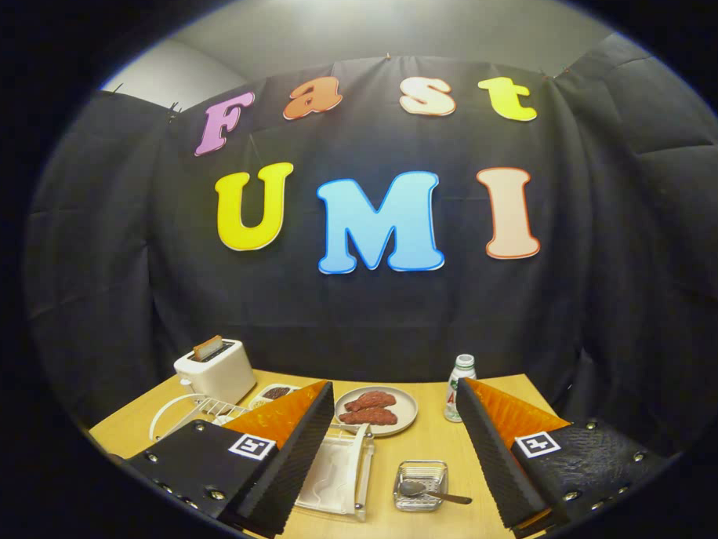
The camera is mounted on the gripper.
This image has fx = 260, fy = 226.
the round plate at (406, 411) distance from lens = 50.8 centimeters
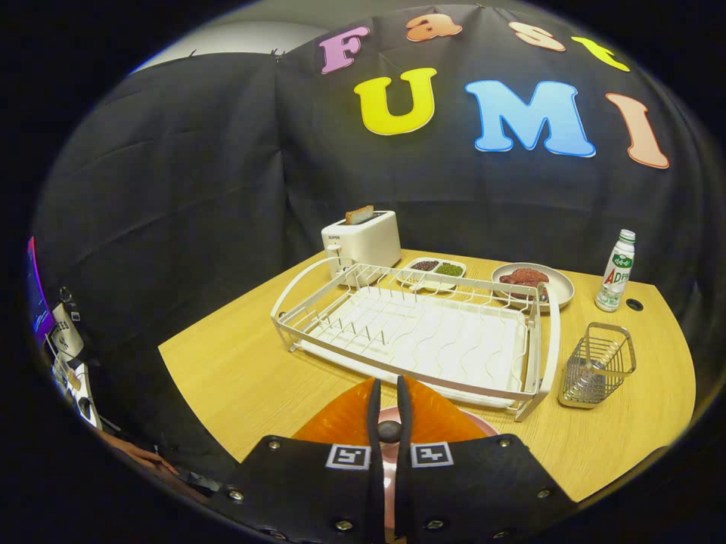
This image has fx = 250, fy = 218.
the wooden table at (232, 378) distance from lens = 35.0 centimeters
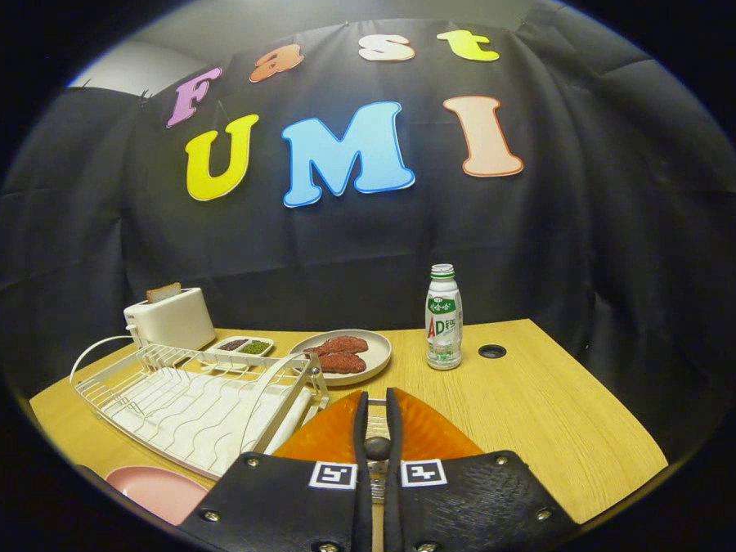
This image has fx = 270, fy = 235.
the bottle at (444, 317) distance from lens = 39.5 centimeters
